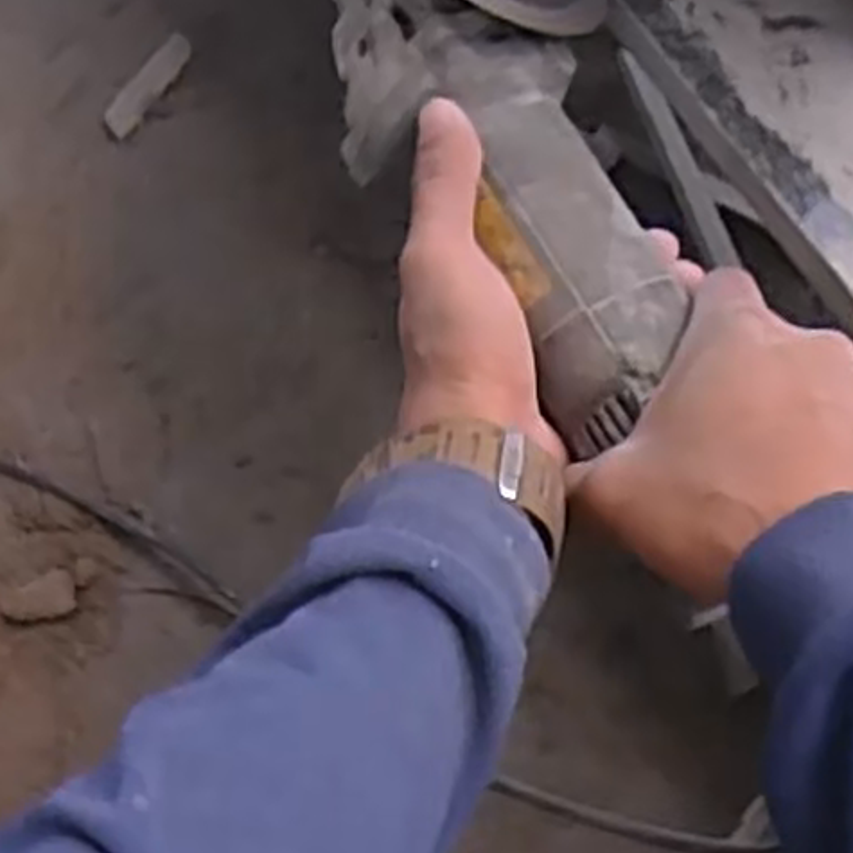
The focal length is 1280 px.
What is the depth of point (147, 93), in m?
0.714
